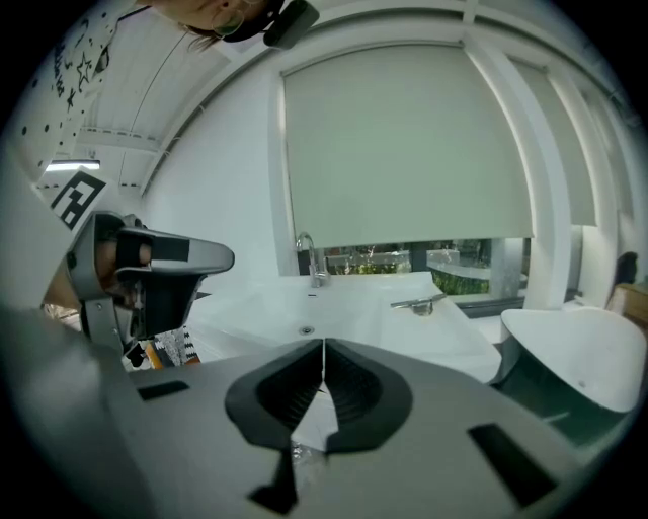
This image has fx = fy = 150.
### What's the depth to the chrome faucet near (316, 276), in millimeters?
Around 681 millimeters.

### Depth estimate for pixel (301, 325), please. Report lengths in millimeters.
Around 612 millimeters.

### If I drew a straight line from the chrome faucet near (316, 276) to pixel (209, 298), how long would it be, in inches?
Around 21.1 inches.

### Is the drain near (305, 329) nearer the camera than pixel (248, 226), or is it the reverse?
The drain near (305, 329).

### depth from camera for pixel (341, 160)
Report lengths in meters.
Around 0.776 meters.

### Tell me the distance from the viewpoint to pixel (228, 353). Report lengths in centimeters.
Around 40.7 centimeters.

